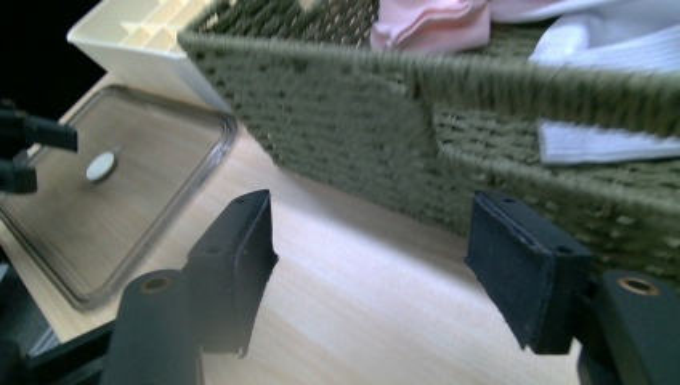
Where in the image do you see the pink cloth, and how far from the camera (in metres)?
(429, 21), 0.247 metres

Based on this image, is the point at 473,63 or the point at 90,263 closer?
the point at 473,63

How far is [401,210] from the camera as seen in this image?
21.3cm

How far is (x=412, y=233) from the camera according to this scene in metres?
0.208

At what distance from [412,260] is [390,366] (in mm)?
57

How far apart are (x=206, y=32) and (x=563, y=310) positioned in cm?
21.0

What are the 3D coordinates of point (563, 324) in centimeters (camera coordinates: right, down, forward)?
(4.5, 2.7, 7.0)

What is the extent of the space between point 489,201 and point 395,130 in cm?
6.6

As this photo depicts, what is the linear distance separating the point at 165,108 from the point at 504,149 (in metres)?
0.351

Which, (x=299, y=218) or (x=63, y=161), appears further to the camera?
(x=63, y=161)

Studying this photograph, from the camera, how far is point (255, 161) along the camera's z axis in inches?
11.51

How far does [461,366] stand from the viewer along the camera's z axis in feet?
0.539

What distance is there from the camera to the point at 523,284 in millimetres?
74

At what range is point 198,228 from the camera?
0.903 ft

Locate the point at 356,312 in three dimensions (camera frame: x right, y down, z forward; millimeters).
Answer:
(10, 68, 195)

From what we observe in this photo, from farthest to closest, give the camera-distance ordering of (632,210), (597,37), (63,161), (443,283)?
(63,161), (597,37), (443,283), (632,210)

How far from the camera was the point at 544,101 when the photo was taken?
0.309 ft

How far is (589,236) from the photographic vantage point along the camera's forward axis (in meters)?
0.133
